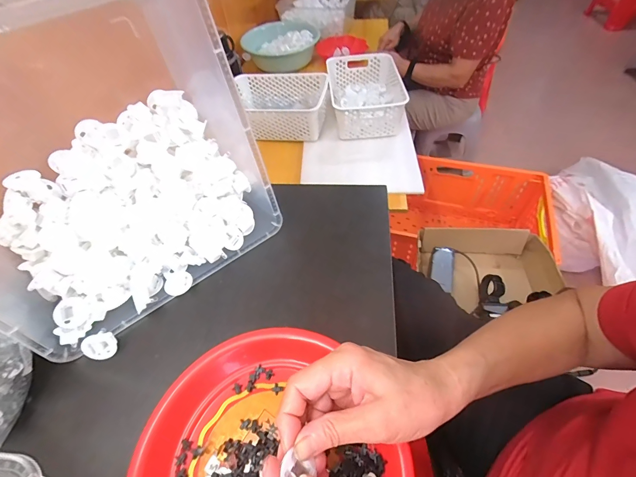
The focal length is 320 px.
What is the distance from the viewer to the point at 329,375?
0.737 ft

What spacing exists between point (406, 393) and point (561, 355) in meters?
0.19

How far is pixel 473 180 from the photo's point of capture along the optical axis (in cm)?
122.7

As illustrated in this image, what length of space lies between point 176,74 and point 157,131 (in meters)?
0.07

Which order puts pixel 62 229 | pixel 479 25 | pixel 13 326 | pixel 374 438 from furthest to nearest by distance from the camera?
pixel 479 25
pixel 62 229
pixel 13 326
pixel 374 438

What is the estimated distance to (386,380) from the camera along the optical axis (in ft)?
0.72

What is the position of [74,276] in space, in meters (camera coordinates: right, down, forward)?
(-0.280, 0.043, 0.370)

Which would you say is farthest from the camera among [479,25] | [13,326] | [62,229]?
[479,25]

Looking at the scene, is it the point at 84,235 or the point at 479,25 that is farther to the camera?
the point at 479,25

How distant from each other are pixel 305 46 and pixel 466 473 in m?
1.32

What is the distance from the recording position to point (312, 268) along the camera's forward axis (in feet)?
1.38

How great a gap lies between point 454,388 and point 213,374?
22.7cm

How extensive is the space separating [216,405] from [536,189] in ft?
4.07

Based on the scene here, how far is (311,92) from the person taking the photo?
3.354 feet

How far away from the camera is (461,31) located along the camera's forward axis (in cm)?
104.2

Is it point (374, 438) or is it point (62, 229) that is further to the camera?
point (62, 229)

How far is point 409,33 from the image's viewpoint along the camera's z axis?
119.3cm

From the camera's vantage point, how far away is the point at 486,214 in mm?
1311

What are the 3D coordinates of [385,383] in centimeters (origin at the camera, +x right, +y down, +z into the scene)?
(4.6, 9.8, 21.7)

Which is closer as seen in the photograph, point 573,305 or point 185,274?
point 573,305

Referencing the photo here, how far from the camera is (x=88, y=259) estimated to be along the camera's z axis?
1.239 ft

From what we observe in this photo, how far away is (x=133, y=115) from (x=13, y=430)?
1.183 feet

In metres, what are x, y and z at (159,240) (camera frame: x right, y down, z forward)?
(-0.197, 0.003, 0.400)
